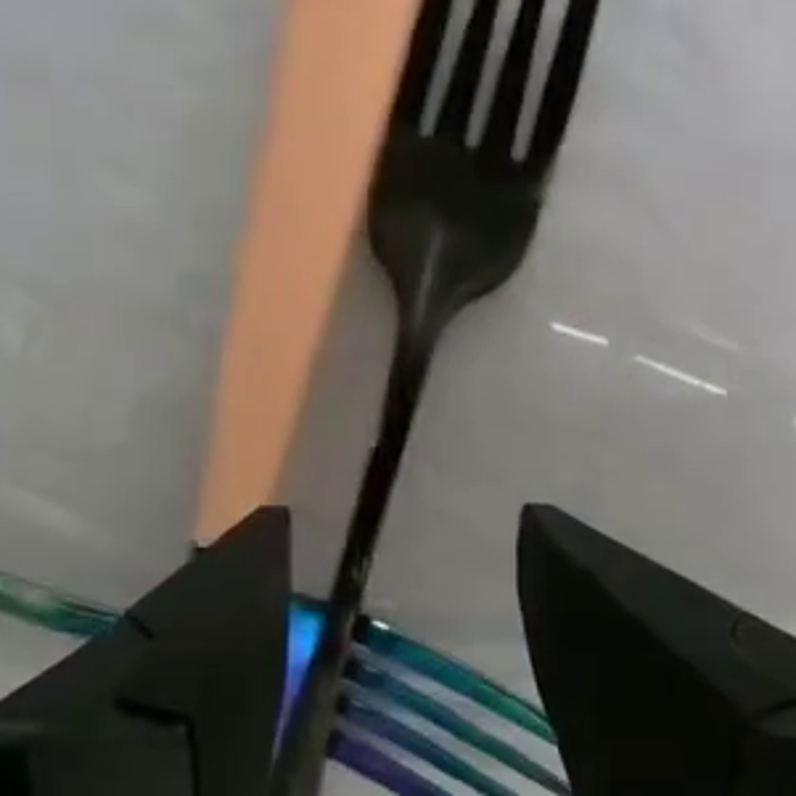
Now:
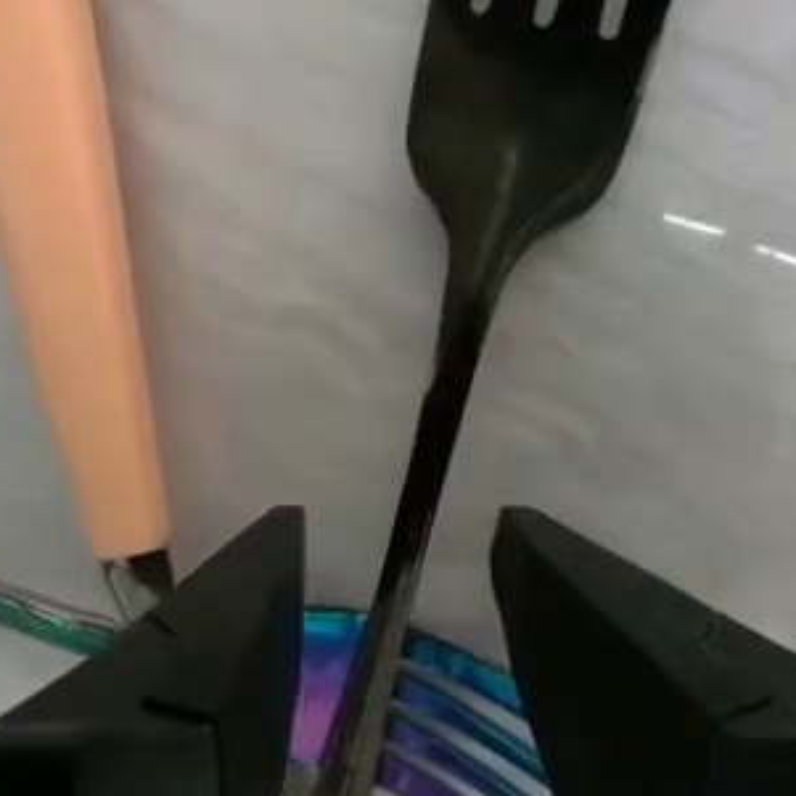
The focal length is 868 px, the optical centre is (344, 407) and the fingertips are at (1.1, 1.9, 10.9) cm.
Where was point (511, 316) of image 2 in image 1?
[441, 362]
